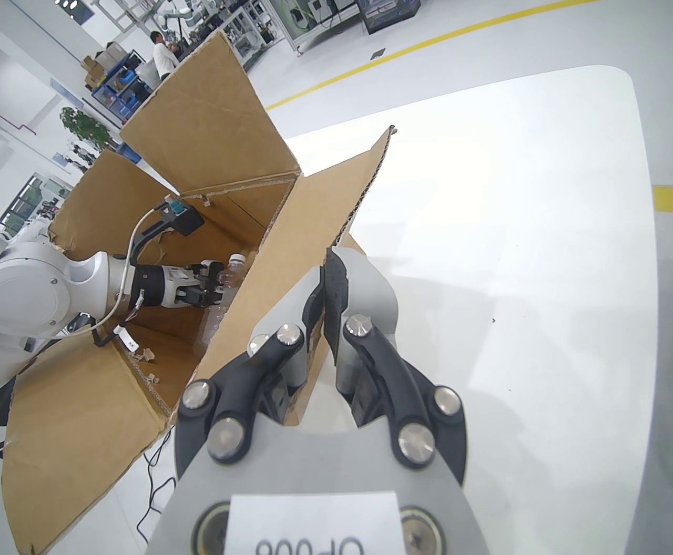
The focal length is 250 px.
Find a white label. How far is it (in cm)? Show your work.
Position in the image: (349, 523)
Edge pixels: (227, 523), (400, 523)
Size in pixels = 400 − 227 = 173 px
Actual size ≈ 3.3 cm
Depth = focal length × actual size ÷ size in pixels = 250 × 3.3 ÷ 173 = 4.8 cm
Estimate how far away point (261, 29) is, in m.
4.366
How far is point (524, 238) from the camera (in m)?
0.254
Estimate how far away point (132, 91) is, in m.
4.535
